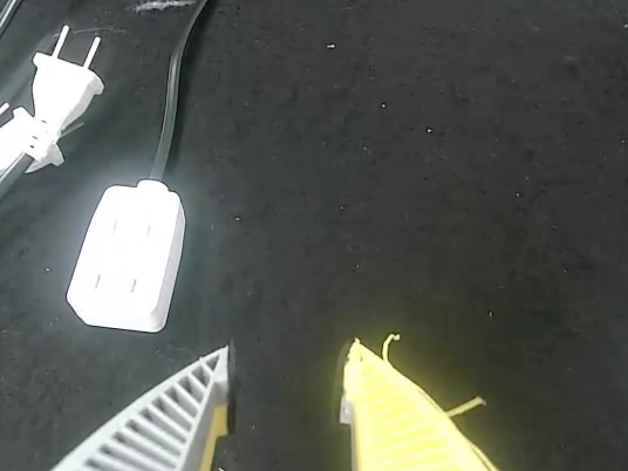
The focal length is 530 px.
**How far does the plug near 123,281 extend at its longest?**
5.7 cm

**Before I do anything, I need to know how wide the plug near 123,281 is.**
3.2 cm

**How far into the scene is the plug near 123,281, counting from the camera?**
17.3 cm

